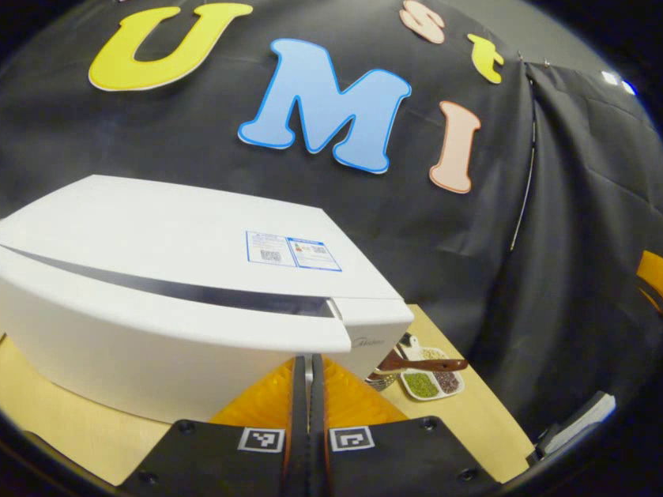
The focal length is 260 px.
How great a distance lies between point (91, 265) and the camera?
0.387ft

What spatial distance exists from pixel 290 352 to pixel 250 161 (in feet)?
1.44

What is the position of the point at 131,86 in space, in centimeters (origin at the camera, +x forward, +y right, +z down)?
(26.2, -36.6, -35.4)

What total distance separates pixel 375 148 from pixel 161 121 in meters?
0.46

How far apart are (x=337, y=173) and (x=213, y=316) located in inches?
18.36

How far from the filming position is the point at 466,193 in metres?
0.64

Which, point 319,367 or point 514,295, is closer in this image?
point 319,367

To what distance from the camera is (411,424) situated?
6.7cm

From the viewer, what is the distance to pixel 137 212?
209 millimetres

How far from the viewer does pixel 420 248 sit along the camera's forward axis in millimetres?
656

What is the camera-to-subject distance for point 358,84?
452mm

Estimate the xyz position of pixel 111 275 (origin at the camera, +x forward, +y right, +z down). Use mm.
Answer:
(126, -152, 22)

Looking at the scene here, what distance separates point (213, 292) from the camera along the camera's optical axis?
0.16 m

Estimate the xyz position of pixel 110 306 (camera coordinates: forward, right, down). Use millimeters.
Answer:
(100, -126, 39)

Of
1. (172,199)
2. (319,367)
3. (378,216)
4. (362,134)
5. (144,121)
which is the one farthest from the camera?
(378,216)

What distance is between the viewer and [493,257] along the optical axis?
73.0cm

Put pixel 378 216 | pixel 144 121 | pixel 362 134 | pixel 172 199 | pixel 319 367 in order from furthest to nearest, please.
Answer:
pixel 378 216 → pixel 362 134 → pixel 144 121 → pixel 172 199 → pixel 319 367

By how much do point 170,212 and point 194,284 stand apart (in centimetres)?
13.5

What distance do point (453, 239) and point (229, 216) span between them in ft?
2.04

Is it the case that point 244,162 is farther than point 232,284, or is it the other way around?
point 244,162

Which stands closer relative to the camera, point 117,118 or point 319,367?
point 319,367

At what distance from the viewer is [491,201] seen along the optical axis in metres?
0.67

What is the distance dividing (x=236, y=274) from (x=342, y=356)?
102mm
